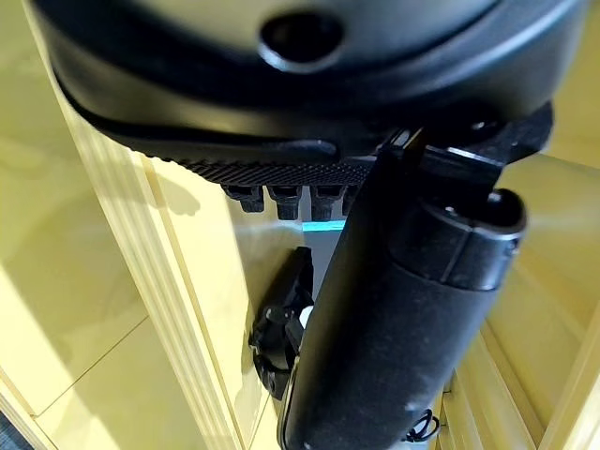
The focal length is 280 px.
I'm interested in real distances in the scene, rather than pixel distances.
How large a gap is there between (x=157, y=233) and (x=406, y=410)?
16.4 cm

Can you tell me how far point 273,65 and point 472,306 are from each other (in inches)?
2.76

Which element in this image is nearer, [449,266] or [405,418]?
[449,266]

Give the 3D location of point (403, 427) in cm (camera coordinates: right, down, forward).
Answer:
(3.1, 6.6, 9.8)

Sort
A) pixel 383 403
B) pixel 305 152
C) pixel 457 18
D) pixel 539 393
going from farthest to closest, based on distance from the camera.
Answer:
pixel 539 393
pixel 383 403
pixel 305 152
pixel 457 18

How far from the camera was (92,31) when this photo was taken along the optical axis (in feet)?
0.147

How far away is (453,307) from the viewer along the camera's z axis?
72 millimetres

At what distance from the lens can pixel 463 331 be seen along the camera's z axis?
0.247 feet

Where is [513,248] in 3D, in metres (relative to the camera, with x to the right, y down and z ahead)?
(0.045, 0.003, 0.064)

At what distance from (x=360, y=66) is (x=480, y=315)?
0.217 ft

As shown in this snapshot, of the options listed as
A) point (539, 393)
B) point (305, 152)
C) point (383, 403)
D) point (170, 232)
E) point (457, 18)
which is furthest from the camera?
point (539, 393)

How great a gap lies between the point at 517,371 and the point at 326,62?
0.412 metres

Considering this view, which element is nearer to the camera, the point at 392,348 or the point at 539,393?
the point at 392,348

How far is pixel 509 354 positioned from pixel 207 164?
39.8 centimetres

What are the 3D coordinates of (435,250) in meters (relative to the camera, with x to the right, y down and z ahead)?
(0.028, 0.003, 0.066)

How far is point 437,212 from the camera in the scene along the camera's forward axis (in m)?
0.063

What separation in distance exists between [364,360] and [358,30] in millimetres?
82

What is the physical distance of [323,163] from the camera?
0.225 feet

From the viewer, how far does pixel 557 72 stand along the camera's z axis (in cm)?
5.1

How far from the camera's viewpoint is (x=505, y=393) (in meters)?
0.349

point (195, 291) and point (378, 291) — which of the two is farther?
point (195, 291)

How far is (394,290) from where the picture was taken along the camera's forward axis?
0.073 meters

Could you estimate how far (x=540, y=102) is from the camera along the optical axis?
2.20 inches
